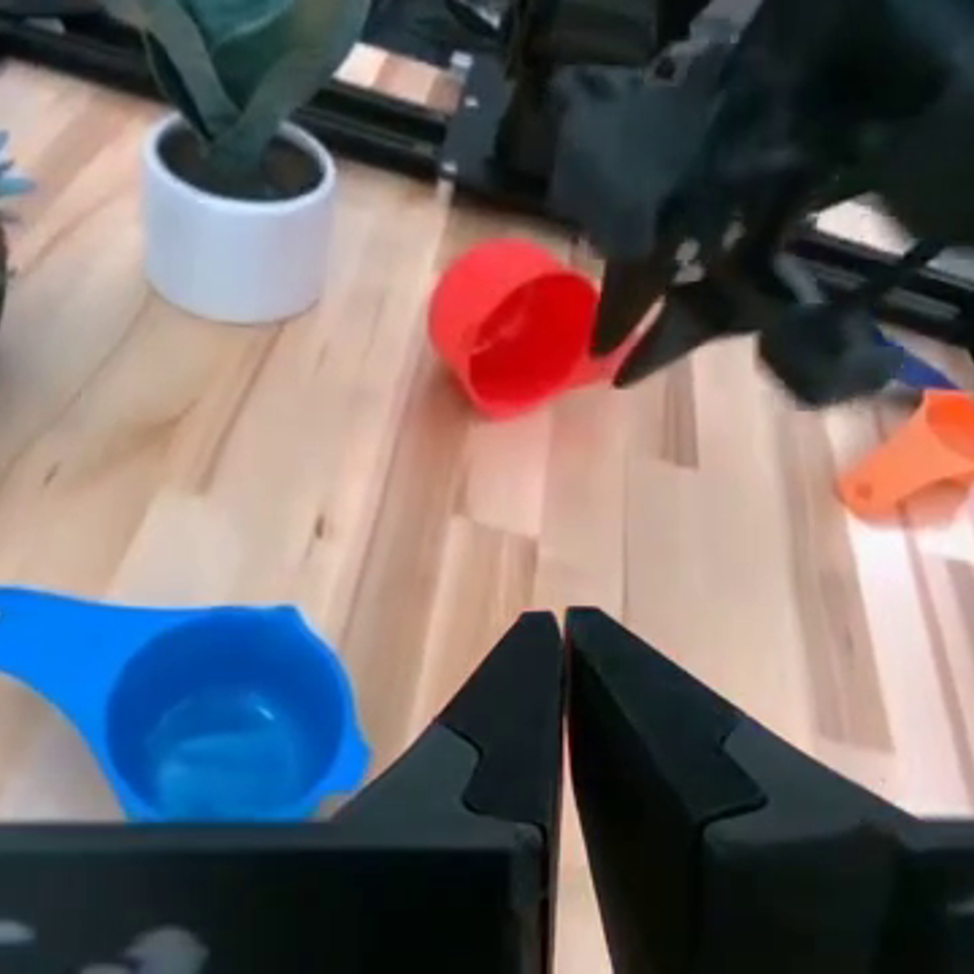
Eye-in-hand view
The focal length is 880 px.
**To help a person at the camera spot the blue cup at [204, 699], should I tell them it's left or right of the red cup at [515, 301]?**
Left.

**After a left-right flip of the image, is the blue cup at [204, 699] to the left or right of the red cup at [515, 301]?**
Right.

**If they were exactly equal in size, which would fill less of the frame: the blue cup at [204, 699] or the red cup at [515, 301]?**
The red cup.

